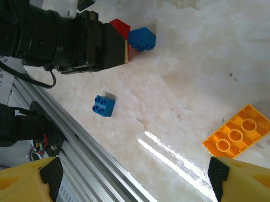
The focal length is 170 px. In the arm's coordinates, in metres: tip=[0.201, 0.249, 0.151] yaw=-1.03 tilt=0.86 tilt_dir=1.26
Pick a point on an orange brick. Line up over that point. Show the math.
Orange brick: at (238, 135)
Going straight down, the gripper lands at: (204, 145)
Offset right in the image ~ 0.039 m
Offset up in the image ~ 0.013 m
Image right, in the arm's axes = (cos(yaw), sin(yaw)) = (cos(-1.03), sin(-1.03)) = (0.515, -0.857)
Image up, in the arm's axes = (-sin(yaw), cos(yaw)) = (0.857, 0.515)
Move = offset right * image right + offset up * image up = 0.039 * (0.515, -0.857) + 0.013 * (0.857, 0.515) = (0.031, -0.027) m
Goal = tip + move = (0.201, 0.249) + (0.031, -0.027) = (0.232, 0.222) m
Distance to move = sqrt(0.031**2 + (-0.027)**2) = 0.041 m
Lined up before moving (within 0.02 m)? 0.041 >= 0.02, so no
